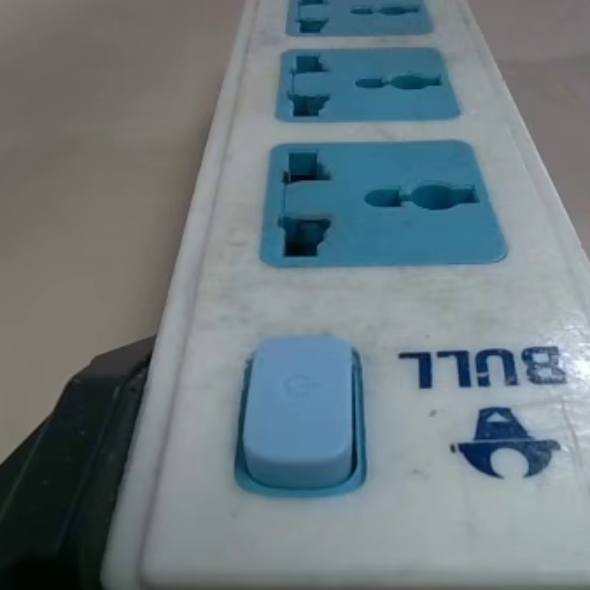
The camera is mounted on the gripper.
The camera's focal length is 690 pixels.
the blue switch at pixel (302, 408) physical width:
1.1 cm
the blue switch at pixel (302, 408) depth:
6.5 cm
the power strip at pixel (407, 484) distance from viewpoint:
6.4 cm
